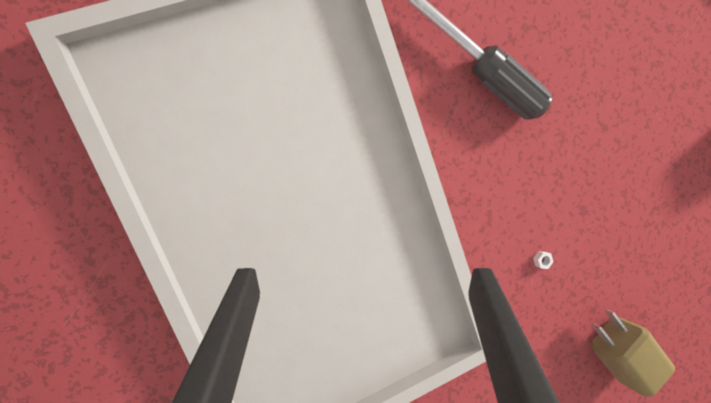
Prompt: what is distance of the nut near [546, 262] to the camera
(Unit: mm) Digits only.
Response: 252

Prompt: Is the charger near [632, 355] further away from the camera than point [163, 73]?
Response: yep

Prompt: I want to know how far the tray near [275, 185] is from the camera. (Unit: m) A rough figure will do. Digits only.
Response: 0.21

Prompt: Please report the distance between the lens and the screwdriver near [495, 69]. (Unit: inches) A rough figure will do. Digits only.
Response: 8

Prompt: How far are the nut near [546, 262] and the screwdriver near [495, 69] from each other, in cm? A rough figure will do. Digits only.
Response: 12

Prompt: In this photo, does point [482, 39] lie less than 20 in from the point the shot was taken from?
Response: yep

